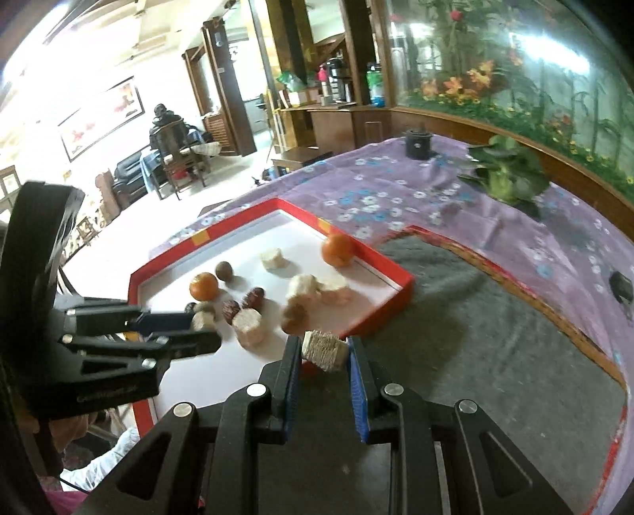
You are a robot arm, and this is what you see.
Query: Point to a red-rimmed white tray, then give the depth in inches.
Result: (390, 305), 7 in
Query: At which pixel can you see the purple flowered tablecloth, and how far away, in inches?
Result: (396, 189), 15 in
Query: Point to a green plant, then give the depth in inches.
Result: (507, 174), 11 in
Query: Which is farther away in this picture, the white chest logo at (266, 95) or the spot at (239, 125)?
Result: This photo doesn't show any white chest logo.
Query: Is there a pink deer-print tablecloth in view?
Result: Nope
